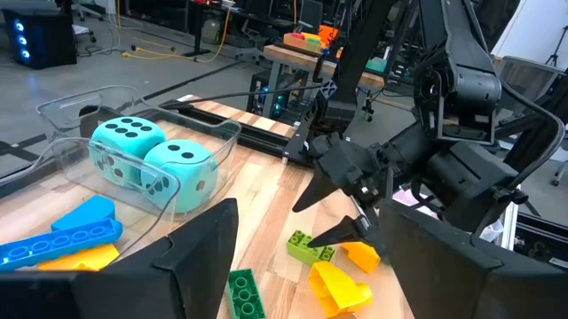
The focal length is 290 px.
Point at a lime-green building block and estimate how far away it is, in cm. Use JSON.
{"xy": [311, 255], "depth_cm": 38.7}
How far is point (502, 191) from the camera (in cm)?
25.6
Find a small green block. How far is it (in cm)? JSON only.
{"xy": [245, 304], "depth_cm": 30.3}
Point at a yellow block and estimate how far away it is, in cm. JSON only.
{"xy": [93, 258], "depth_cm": 29.6}
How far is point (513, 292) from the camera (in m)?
0.051
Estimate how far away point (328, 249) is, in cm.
40.1
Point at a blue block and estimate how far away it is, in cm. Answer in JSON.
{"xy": [40, 248], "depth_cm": 28.5}
